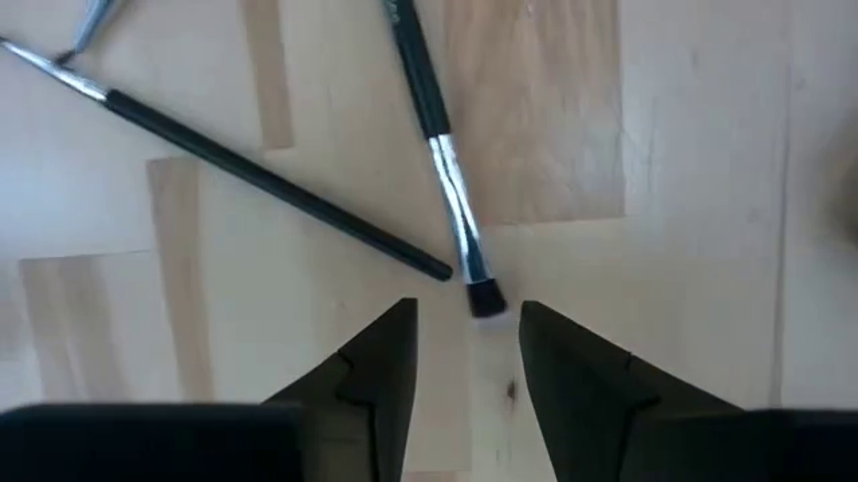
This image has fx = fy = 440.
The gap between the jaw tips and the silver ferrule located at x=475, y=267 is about 0.02 metres.
